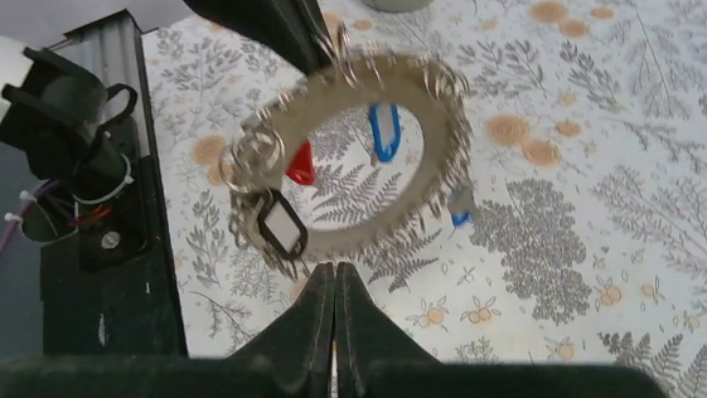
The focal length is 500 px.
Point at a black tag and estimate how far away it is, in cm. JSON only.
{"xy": [282, 229], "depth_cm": 25.0}
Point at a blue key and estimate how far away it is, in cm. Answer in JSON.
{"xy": [383, 116], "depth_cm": 24.7}
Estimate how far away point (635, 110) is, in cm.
45.2
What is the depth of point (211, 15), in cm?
23.1
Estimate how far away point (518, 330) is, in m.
0.363
